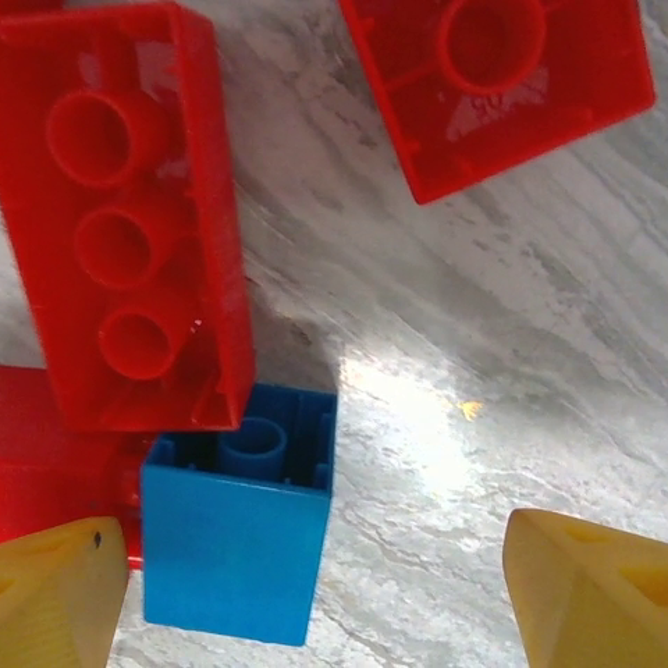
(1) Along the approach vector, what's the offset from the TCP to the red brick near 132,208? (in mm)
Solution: Approximately 11 millimeters.
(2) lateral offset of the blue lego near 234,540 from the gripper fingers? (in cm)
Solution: Roughly 1.4 centimeters left.
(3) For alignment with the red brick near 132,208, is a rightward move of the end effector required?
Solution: No.
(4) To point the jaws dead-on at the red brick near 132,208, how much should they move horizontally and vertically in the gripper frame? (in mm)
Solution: Shift 27 millimeters left and 55 millimeters up.
